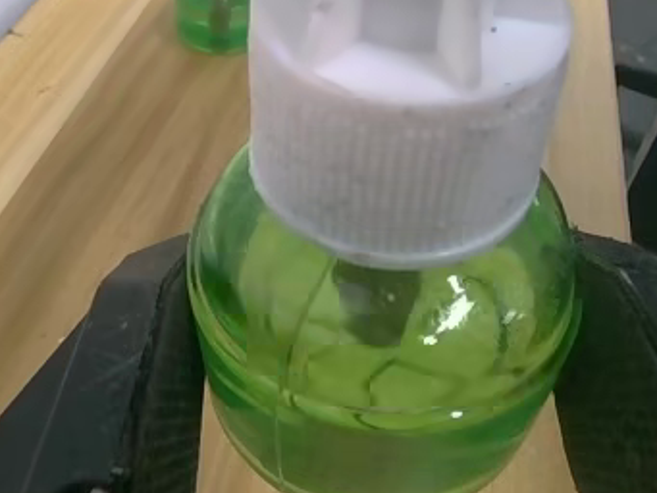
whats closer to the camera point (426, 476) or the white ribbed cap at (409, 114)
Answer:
the white ribbed cap at (409, 114)
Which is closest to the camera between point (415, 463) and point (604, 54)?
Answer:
point (415, 463)
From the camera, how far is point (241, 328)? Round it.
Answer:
7 cm
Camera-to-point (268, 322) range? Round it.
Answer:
7 cm
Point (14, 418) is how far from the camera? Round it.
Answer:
6 cm
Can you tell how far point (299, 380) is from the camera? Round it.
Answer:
7 cm
